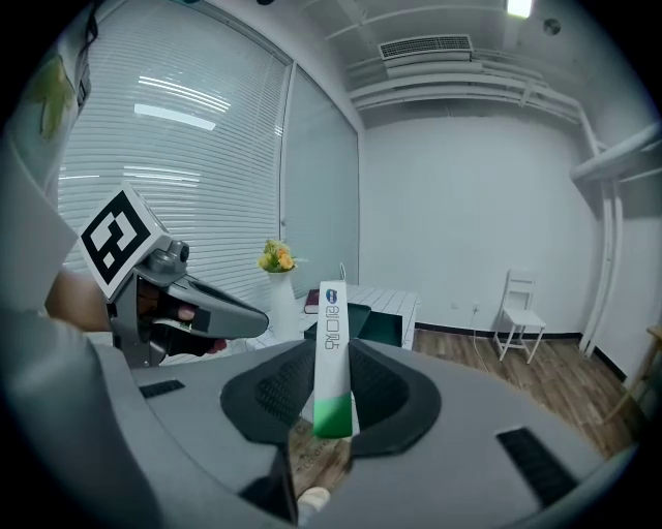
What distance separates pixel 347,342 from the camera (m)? about 0.10 m
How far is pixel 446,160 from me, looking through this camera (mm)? about 1312 mm
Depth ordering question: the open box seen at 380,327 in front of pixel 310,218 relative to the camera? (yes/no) yes
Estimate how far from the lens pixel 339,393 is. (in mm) about 88 mm
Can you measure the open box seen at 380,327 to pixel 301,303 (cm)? about 44 cm
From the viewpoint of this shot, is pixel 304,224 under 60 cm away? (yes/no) no
